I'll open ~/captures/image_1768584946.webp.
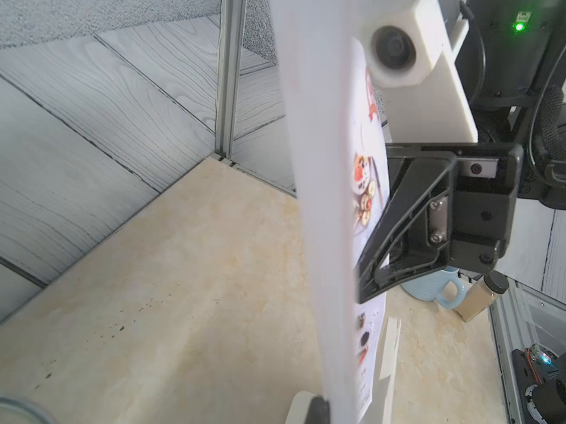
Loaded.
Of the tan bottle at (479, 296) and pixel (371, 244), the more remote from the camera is the tan bottle at (479, 296).
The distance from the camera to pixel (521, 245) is 23.4 inches.
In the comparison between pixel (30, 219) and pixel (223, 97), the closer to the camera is pixel (30, 219).
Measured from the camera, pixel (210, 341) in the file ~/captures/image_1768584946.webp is 15.8 inches away.
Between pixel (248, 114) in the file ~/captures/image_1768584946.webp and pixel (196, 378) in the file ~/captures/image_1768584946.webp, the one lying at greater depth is pixel (248, 114) in the file ~/captures/image_1768584946.webp.
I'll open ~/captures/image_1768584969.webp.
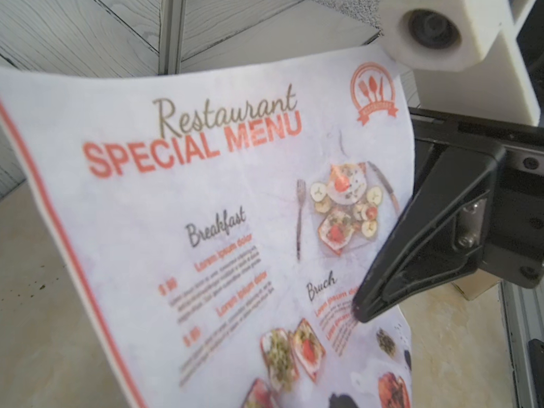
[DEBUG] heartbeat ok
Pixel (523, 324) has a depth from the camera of 21.8 inches.
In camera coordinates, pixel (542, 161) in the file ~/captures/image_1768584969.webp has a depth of 5.8 inches.
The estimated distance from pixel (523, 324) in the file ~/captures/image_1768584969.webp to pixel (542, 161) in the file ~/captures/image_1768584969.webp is 20.9 inches.
